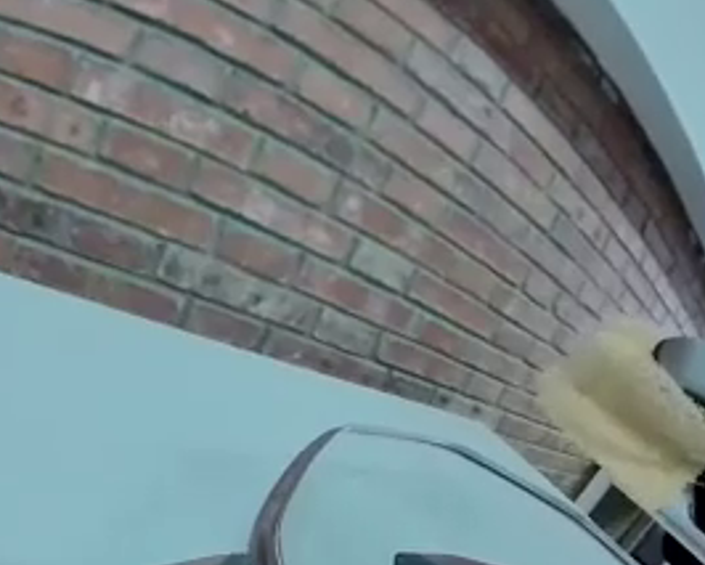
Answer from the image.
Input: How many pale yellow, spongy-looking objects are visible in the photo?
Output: There is one such object visible.
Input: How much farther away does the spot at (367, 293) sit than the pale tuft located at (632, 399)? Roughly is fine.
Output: approx. 456 millimeters
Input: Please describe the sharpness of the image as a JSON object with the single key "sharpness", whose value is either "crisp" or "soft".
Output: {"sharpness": "soft"}
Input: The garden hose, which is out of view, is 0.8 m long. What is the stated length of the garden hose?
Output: The garden hose is stated to be 0.8 m long.
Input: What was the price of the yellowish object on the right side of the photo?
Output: The photo cannot show its price.
